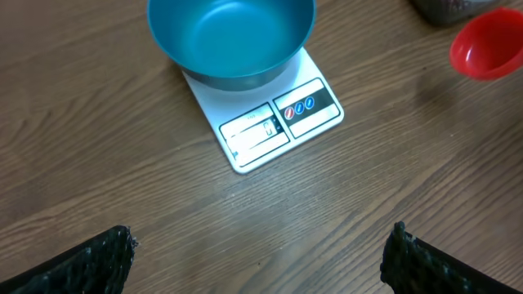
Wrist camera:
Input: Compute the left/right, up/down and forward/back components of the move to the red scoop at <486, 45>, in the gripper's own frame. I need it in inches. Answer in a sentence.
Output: In gripper coordinates, the offset from the fingertips to the red scoop at <486, 45> is 9.0 in to the right, 1.9 in up and 8.5 in forward.
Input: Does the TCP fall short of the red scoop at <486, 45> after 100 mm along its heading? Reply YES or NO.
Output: YES
